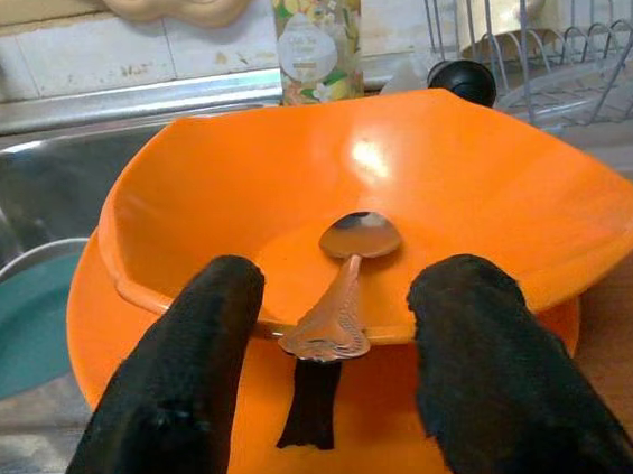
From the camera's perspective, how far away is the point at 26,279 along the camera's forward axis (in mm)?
397

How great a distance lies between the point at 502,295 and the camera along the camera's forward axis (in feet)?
0.268

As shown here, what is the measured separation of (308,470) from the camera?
0.135m

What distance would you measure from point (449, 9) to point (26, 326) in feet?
1.667

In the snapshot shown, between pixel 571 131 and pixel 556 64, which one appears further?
pixel 556 64

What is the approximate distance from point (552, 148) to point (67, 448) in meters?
0.221

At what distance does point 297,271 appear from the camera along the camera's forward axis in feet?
0.717

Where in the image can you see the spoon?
[342,289]

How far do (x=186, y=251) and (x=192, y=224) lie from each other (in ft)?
0.060

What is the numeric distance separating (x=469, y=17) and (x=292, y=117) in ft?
0.781

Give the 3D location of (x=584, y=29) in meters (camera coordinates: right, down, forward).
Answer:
(0.289, -0.224, 0.492)

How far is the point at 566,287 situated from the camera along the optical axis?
121mm

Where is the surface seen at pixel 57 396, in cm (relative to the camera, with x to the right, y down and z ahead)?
(-10.5, 6.5, 17.9)

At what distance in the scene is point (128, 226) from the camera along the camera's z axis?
16.6 centimetres

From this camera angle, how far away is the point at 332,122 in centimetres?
26.0

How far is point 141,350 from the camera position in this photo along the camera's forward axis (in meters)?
0.069

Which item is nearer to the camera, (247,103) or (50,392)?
(50,392)

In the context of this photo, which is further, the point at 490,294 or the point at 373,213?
the point at 373,213
